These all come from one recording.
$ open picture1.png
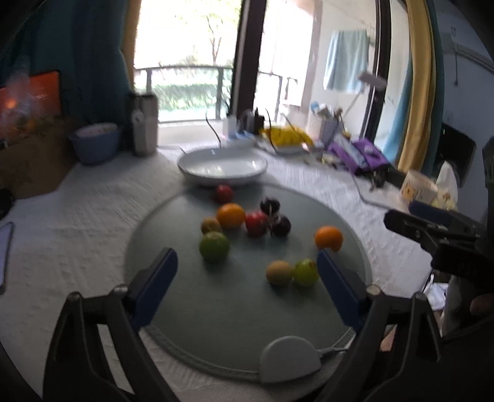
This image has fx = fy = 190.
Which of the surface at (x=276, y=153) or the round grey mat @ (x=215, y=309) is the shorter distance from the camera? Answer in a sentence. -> The round grey mat @ (x=215, y=309) is closer.
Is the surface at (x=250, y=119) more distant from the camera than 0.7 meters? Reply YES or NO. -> NO.
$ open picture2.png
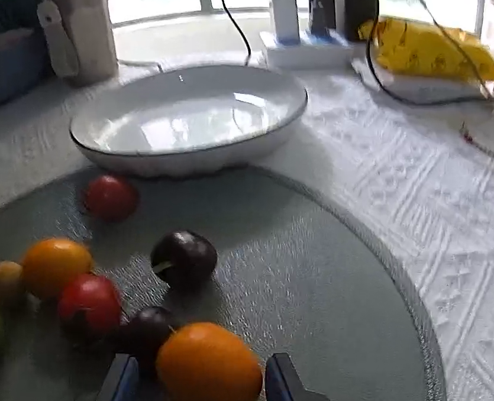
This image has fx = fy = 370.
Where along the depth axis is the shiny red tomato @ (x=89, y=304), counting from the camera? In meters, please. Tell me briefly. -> Close to 0.128 meters.
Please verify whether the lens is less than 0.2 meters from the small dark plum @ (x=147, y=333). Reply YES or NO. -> YES.
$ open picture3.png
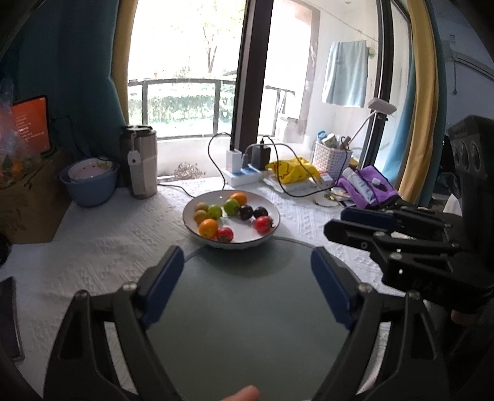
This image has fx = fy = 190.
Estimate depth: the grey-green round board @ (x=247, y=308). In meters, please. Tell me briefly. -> About 0.209 meters.
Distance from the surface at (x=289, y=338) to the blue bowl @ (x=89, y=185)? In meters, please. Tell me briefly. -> About 0.436 meters, straight-line.
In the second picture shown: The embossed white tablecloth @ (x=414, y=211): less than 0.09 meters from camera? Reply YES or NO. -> NO.
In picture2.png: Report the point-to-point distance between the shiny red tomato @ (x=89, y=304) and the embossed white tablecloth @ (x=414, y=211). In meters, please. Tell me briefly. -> Somewhere around 0.180 meters.
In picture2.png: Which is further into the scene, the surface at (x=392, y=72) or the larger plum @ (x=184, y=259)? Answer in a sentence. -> The surface at (x=392, y=72) lies farther out.
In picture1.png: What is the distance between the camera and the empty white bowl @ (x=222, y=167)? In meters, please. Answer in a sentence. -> The empty white bowl @ (x=222, y=167) sits about 0.390 meters away.
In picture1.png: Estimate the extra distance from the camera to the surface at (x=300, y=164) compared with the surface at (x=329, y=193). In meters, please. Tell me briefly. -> 0.115 meters behind.
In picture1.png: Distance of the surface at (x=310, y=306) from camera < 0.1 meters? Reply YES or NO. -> NO.
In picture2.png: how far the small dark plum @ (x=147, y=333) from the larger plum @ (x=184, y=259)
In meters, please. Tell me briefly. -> Looks like 0.037 meters.
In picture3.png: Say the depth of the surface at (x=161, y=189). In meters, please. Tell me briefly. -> About 0.445 meters.
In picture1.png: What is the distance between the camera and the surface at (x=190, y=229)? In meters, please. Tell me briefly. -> About 0.234 meters from the camera.
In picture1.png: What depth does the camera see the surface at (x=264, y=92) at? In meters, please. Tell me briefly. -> Around 2.015 meters.
